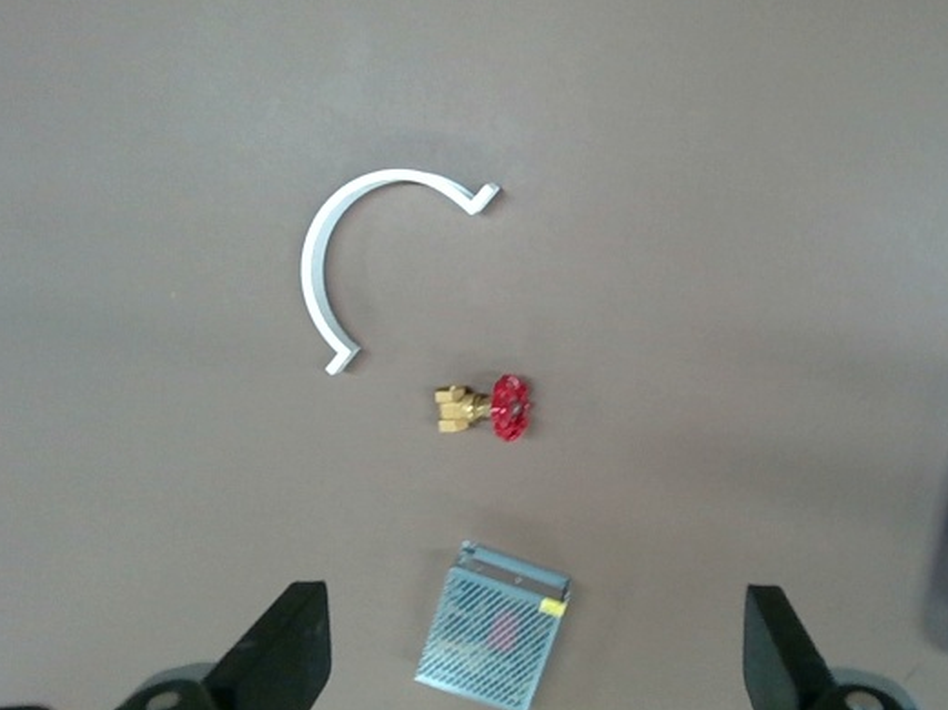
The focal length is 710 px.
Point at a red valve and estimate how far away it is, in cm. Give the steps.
Position in the image: (512, 394)
Endpoints: (507, 439), (513, 376)
Size in pixels = sqrt((513 - 507)^2 + (439 - 376)^2) = 63 px
Physical size: about 4.9 cm
Distance = focal length * physical size / size in pixels = 710 * 4.9 / 63 = 55.2 cm
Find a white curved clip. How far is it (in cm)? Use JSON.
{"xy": [350, 193], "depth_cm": 54.6}
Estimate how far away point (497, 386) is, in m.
0.545
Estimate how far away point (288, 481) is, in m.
0.609
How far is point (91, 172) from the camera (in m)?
0.573
